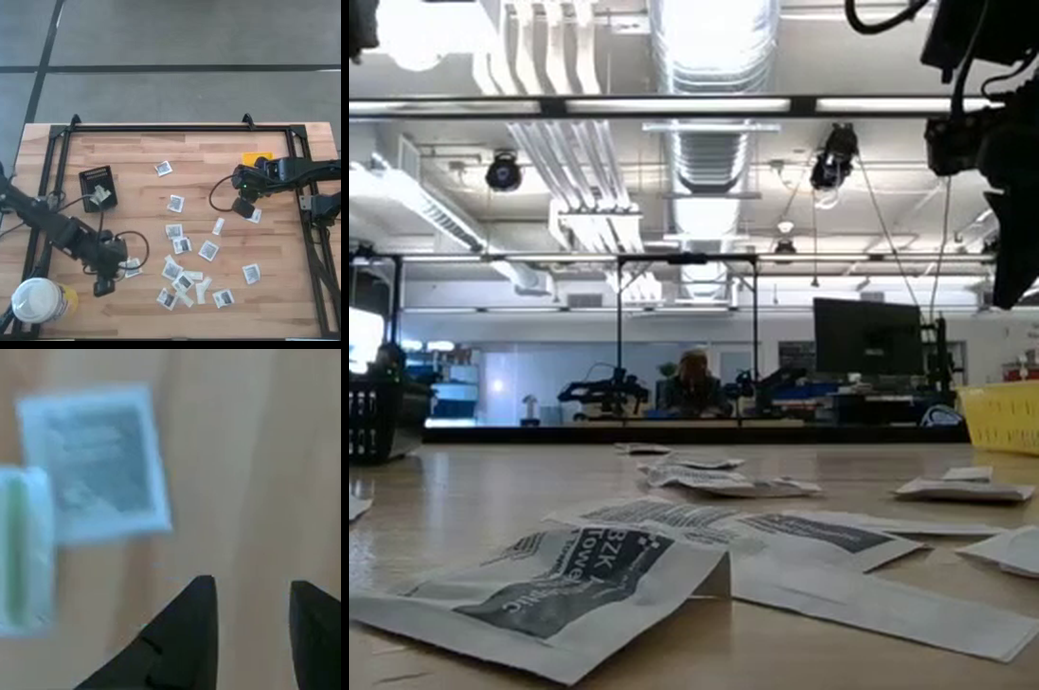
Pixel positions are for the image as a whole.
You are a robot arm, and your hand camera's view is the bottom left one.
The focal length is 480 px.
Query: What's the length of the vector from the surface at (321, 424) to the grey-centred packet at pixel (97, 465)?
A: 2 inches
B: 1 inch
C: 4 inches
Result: C
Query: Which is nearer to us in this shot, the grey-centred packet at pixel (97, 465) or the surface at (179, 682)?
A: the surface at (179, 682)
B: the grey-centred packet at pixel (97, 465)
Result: A
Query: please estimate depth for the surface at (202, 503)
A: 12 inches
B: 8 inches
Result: B
